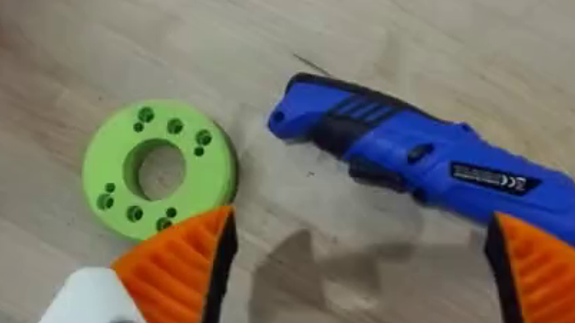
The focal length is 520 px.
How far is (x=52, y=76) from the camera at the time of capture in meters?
0.363

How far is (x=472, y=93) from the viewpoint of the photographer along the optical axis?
0.330 m

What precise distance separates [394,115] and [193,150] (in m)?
0.124

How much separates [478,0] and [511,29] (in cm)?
2.9

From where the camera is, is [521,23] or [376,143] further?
[521,23]

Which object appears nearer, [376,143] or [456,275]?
[376,143]

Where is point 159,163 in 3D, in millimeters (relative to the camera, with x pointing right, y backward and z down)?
(-79, -341, 2)

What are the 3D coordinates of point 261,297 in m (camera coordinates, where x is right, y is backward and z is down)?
(-0.016, -0.323, 0.084)

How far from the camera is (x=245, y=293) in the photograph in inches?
12.77

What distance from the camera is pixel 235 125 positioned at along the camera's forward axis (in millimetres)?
343

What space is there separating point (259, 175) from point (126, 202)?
7.9 cm

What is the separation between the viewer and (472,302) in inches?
12.08

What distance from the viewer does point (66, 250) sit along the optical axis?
0.341 meters

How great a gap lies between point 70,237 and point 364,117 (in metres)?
0.202

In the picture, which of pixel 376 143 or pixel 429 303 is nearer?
pixel 376 143

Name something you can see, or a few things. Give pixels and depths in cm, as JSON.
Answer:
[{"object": "screwdriver", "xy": [436, 165], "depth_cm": 24.5}, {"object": "green disc", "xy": [160, 170], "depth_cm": 34.0}]

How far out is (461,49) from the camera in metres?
0.336

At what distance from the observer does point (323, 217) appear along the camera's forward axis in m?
0.327
